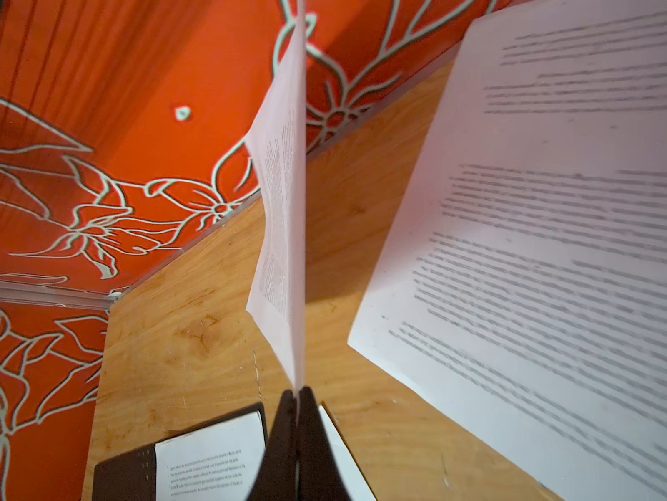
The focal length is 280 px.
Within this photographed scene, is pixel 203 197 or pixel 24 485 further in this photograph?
pixel 24 485

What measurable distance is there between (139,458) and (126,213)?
0.368 meters

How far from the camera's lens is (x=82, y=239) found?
0.449 meters

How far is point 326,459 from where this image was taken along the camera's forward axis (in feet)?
0.217

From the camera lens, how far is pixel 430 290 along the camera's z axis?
23.2 cm

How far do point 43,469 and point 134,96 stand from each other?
73.0 centimetres

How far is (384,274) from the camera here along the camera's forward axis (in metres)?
0.257

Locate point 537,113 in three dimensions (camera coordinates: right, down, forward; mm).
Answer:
(144, -92, 219)

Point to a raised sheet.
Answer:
(283,217)

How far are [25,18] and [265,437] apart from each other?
40.6cm

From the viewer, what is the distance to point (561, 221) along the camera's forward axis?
0.648 feet

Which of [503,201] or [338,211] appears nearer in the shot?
[503,201]

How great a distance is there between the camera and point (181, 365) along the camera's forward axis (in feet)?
1.343

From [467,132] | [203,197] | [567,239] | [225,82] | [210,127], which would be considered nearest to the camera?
[567,239]

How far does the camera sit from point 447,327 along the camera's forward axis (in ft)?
0.720

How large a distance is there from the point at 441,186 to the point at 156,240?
497 mm

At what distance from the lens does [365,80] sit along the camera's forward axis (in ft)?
0.993

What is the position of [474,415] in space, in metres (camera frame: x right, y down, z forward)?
(0.090, 0.100, 0.199)
